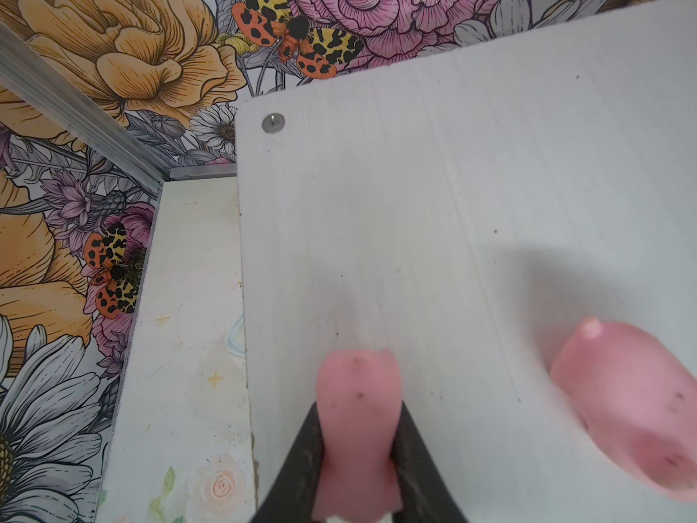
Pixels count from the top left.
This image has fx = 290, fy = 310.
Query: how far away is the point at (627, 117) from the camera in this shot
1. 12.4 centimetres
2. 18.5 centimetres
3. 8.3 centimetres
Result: 1
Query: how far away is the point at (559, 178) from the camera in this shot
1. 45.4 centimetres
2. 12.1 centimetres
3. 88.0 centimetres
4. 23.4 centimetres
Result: 2
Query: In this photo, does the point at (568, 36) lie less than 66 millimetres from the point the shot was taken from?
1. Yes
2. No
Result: 2
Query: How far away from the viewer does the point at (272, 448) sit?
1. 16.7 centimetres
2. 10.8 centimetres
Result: 2
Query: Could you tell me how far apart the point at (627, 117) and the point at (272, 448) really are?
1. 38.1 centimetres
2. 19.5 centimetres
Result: 2
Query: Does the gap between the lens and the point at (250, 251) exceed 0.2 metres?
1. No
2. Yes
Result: 1
